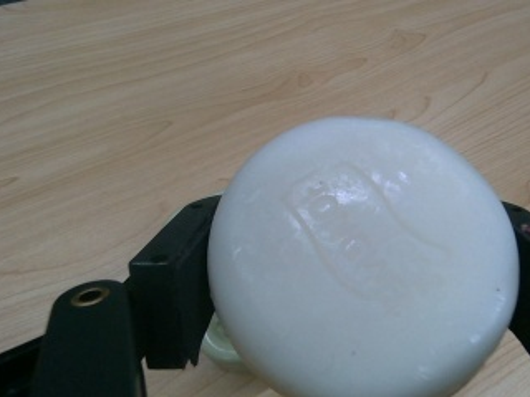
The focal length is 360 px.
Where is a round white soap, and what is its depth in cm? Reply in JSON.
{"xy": [365, 272], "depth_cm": 6.7}
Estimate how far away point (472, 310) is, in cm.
6.5
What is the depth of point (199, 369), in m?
0.180
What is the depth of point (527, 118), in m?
0.281
